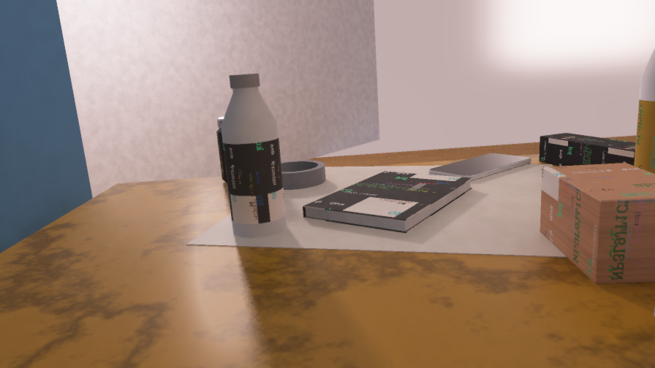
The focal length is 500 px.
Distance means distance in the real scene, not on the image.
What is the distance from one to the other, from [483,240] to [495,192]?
176mm

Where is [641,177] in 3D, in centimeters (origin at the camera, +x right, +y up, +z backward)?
(25.3, 0.5, -40.4)

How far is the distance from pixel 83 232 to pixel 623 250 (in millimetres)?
543

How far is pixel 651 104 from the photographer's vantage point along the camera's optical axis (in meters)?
0.49

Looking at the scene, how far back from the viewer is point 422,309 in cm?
35.0

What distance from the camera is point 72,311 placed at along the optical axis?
0.38 m

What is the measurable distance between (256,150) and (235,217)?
0.255 feet

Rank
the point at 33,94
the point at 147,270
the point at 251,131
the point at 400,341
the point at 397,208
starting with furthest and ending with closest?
1. the point at 33,94
2. the point at 397,208
3. the point at 251,131
4. the point at 147,270
5. the point at 400,341

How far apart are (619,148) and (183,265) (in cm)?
55.1

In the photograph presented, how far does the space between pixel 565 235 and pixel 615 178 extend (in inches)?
2.38

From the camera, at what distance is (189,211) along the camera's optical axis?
0.64m

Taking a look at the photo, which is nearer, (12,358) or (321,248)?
(12,358)

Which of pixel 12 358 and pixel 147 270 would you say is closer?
pixel 12 358

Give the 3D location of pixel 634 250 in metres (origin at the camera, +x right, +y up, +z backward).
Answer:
(0.220, -0.047, -0.359)

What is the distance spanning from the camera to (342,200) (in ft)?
1.92

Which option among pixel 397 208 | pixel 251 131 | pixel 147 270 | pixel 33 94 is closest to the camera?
pixel 147 270

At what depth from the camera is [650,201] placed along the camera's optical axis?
35.0cm

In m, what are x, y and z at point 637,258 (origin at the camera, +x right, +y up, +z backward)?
(0.223, -0.054, -0.360)

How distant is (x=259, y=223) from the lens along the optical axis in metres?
0.52

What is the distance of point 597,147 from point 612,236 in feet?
1.20

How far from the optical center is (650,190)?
1.203 feet

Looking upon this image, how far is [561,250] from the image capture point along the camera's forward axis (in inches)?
16.83

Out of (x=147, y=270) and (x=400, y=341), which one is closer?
(x=400, y=341)
